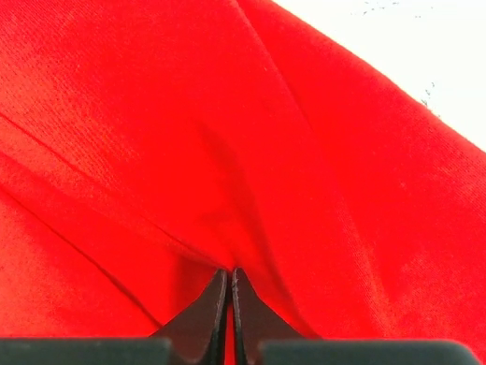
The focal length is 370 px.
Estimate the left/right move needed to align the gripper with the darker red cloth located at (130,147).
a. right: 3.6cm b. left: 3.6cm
b
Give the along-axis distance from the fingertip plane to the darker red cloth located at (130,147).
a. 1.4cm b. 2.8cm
b
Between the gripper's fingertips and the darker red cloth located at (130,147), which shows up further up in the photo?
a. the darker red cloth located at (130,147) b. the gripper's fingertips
a
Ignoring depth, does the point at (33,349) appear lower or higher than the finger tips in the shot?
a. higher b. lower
b
